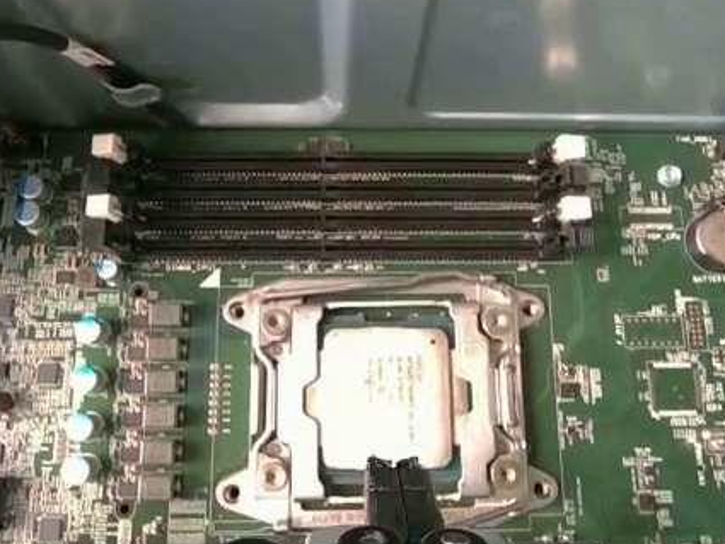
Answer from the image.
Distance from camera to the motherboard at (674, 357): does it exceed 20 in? nope
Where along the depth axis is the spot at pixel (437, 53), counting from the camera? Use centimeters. 19.2 cm
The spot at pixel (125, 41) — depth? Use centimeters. 19.0 cm
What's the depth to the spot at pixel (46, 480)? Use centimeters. 20.6 cm
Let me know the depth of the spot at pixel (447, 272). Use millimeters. 220 mm
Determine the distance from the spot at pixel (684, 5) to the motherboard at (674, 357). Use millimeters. 110 mm
